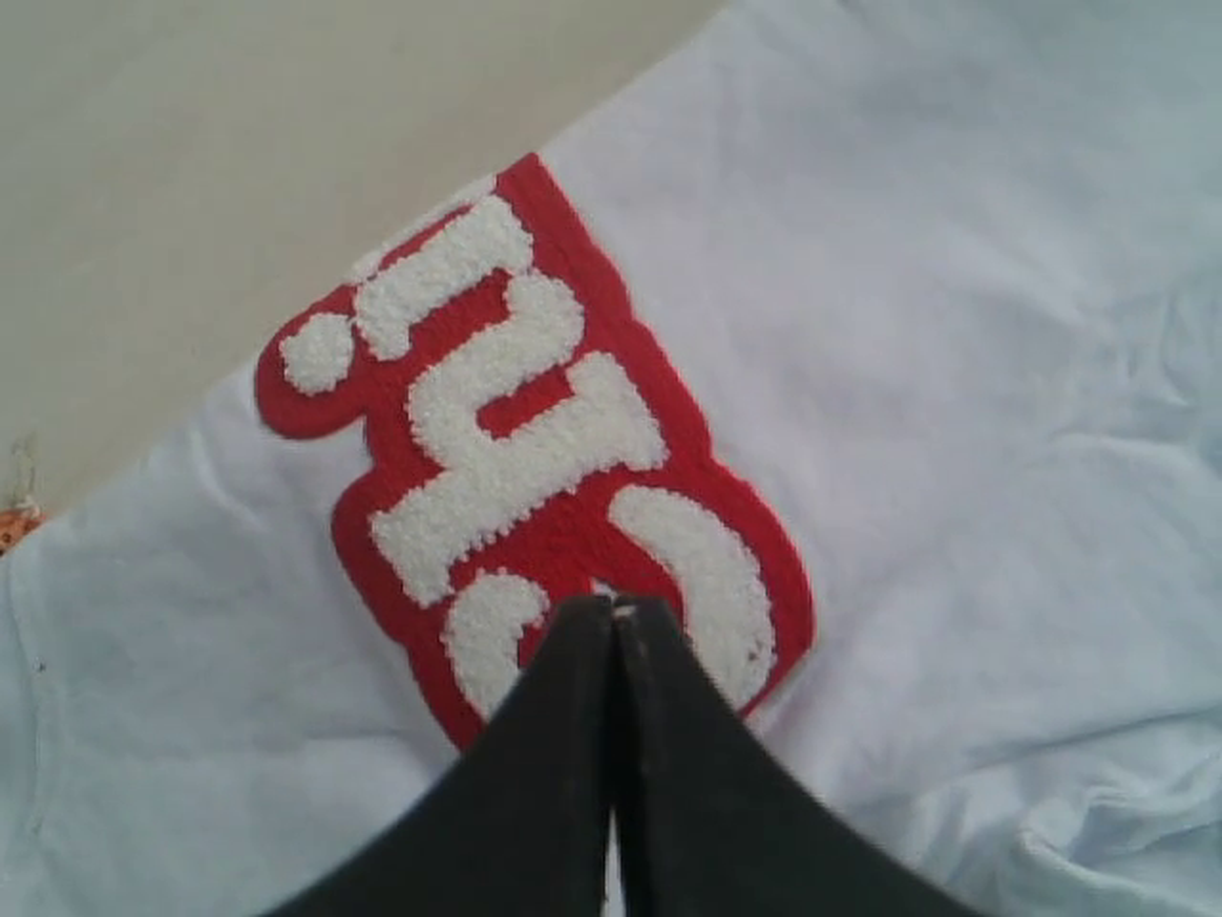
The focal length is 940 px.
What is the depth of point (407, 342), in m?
0.213
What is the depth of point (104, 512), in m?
0.254
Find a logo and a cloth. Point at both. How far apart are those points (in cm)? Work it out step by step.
Logo: at (518, 461), depth ≈ 20.4 cm
Cloth: at (955, 383), depth ≈ 20.3 cm
Gap across the image ≈ 9.6 cm
Depth gap = 20.4 - 20.3 = 0.1 cm
Total distance = √(gap across the image² + depth gap²) = √(9.6² + 0.1²) = 9.6 cm
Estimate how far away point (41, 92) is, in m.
0.296
